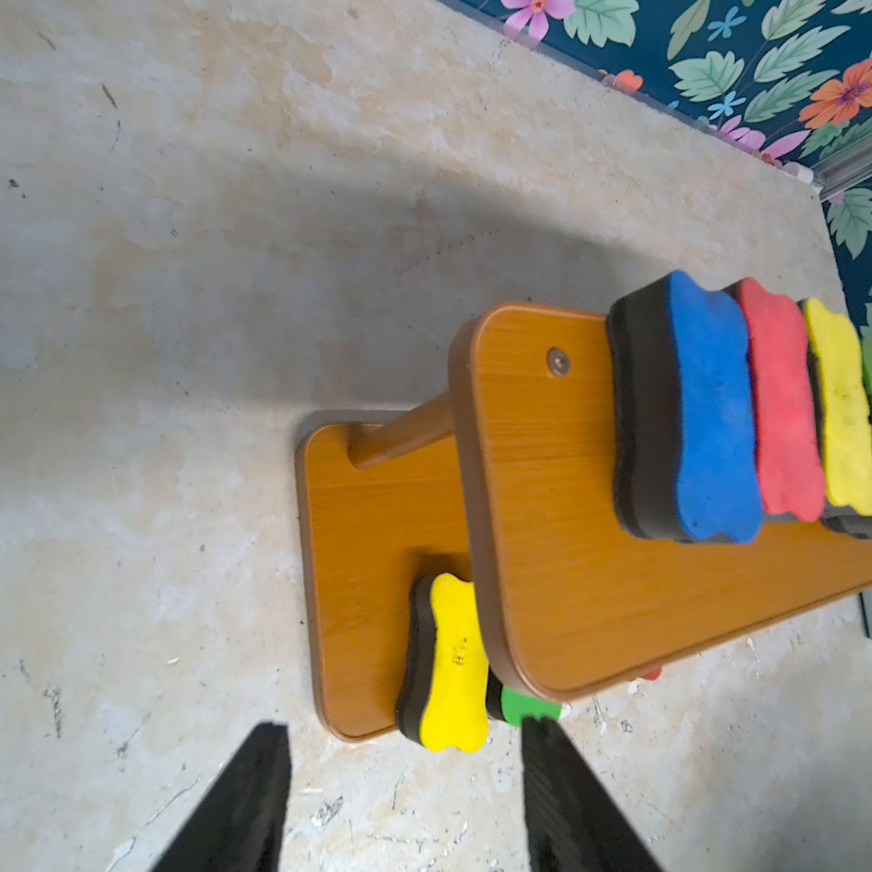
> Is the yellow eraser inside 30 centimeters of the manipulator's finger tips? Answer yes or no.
yes
